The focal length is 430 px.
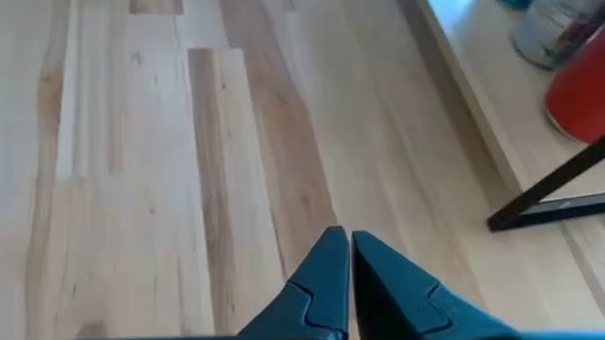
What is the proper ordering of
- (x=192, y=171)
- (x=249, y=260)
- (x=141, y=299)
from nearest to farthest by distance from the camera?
(x=141, y=299), (x=249, y=260), (x=192, y=171)

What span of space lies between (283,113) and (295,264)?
121 millimetres

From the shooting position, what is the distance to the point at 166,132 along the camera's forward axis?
306mm

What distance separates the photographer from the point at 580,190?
29.2cm

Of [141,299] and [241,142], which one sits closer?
[141,299]

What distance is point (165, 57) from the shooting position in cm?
34.1

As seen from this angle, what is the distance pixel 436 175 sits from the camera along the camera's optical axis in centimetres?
33.3

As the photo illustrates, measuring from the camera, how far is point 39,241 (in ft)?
0.827

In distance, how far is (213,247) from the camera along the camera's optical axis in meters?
0.270

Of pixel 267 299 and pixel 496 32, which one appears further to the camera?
pixel 496 32

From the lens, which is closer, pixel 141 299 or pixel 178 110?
pixel 141 299

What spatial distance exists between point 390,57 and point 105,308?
0.992 feet

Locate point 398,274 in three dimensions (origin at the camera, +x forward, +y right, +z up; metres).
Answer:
(0.076, 0.017, -0.019)

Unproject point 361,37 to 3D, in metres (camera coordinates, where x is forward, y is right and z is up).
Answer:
(0.399, 0.055, 0.123)

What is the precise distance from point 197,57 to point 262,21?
73mm

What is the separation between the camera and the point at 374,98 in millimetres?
362

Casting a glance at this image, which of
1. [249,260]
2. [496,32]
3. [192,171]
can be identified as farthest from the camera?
[496,32]

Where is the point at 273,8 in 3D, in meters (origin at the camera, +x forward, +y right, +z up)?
(0.396, -0.026, 0.148)

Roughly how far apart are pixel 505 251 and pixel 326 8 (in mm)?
268

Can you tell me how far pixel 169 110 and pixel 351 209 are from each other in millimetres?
149

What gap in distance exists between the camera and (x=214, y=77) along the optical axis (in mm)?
341

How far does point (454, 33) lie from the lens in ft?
1.172

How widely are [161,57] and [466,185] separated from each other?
0.258 meters
